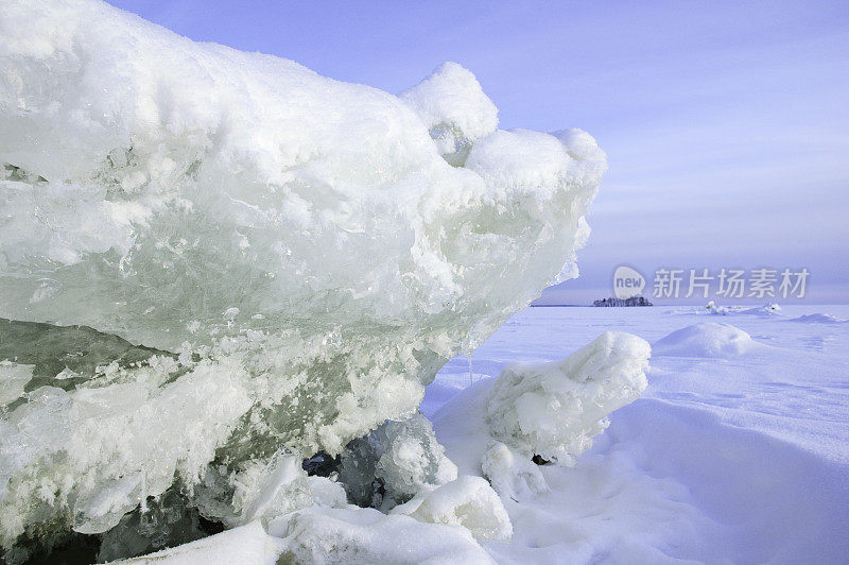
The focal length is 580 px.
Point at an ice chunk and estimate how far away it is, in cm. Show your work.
Location: (567, 397)
Edges: (495, 435), (650, 353)
Span in the image = √((650 - 495)² + (435 - 353)²) = 175 px
Real span ≈ 48.1 cm
Distance from the camera = focal length × real span / span in the image = 580 × 48.1 / 175 = 159.4 cm
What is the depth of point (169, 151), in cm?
90.0
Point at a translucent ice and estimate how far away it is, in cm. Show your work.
Location: (395, 463)
Edges: (342, 481), (442, 447)
Span in the image = √((442 - 342)² + (481 - 447)²) = 106 px
Real span ≈ 26.0 cm
Distance from the camera = focal length × real span / span in the image = 580 × 26.0 / 106 = 142.3 cm
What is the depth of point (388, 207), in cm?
102.0
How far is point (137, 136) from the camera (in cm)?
87.6
